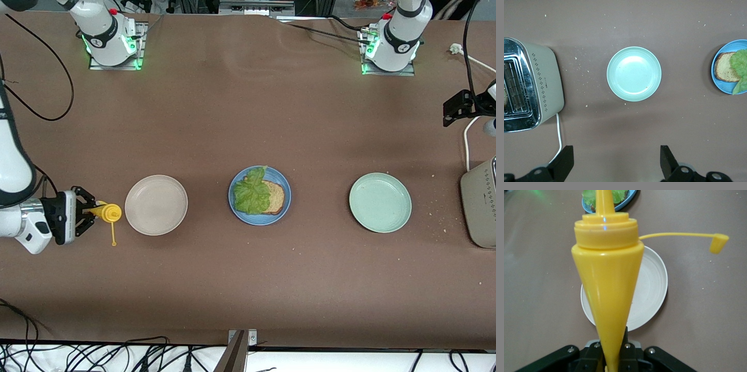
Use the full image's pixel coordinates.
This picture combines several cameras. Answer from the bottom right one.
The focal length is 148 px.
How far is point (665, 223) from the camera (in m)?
0.36
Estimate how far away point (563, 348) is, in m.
0.11
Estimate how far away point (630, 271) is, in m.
0.09
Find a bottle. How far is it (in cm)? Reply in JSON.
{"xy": [606, 277], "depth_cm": 8.9}
